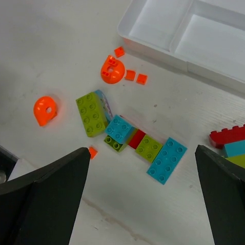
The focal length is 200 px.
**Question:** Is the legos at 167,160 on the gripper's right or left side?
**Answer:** right

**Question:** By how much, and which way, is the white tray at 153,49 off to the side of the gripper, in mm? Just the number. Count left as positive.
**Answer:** -13

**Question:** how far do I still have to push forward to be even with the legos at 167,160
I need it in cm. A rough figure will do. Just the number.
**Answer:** 7

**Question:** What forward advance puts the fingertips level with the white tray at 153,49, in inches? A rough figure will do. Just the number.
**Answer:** 8

